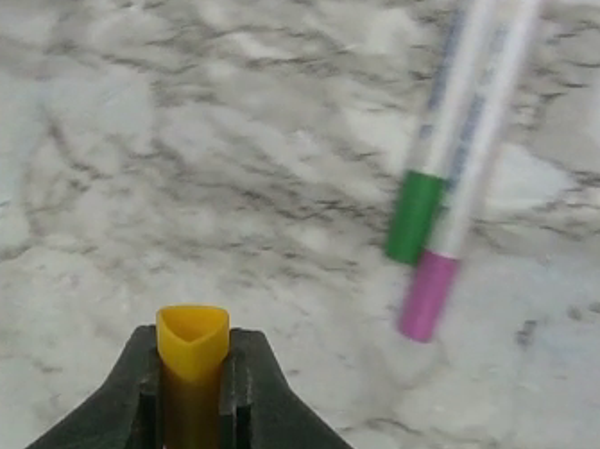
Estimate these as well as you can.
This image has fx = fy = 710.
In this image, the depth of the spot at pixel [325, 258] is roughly 10 in.
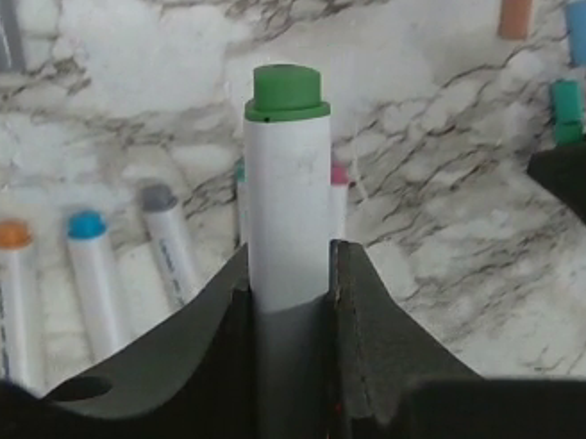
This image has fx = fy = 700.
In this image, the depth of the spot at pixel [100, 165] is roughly 9 in.
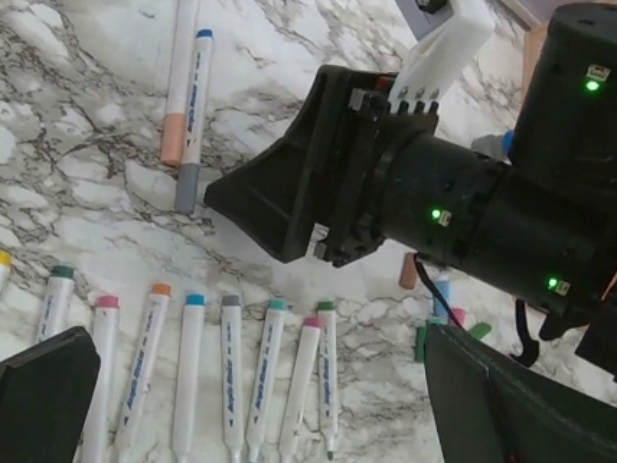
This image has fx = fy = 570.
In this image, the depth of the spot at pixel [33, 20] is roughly 12 in.
